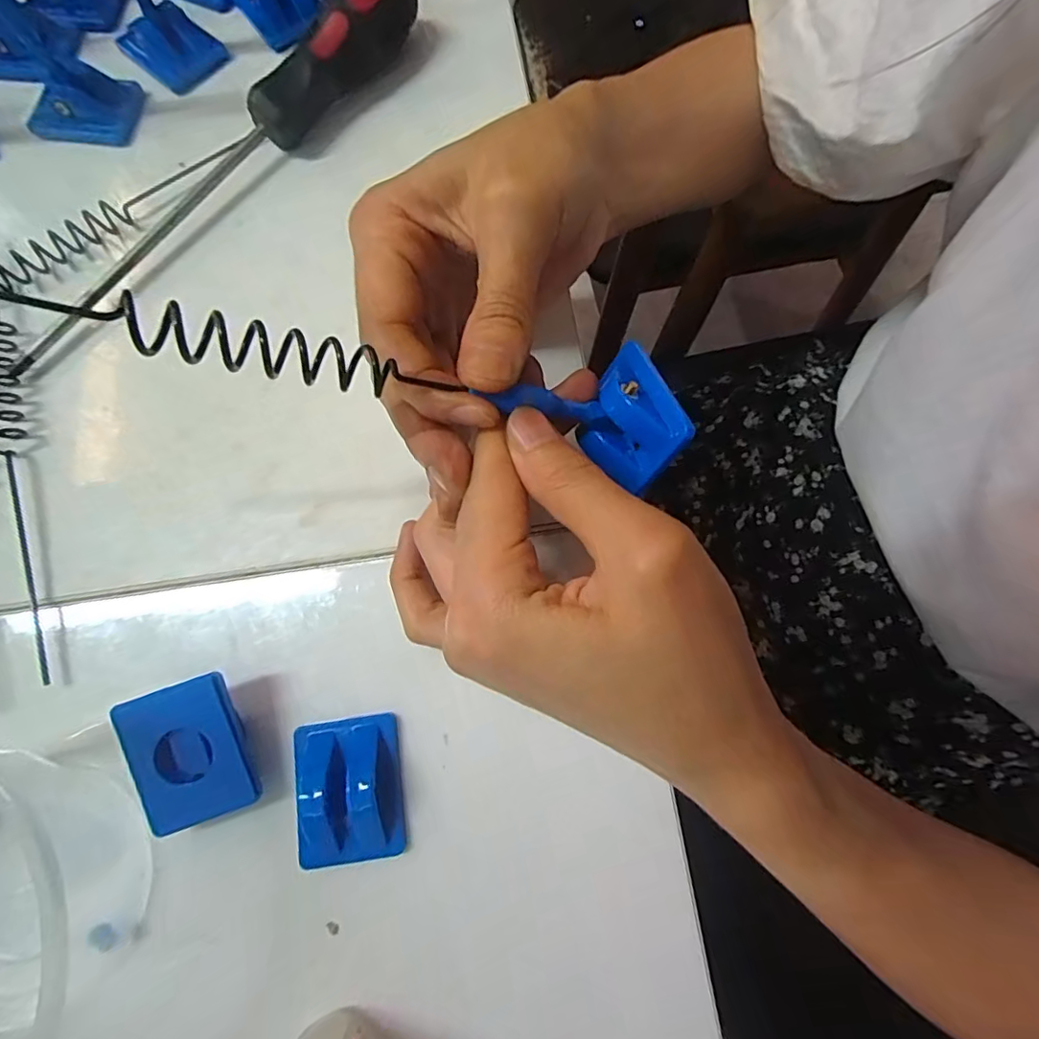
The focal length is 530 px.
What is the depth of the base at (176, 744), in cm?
17.5
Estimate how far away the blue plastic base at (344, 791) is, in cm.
17.9
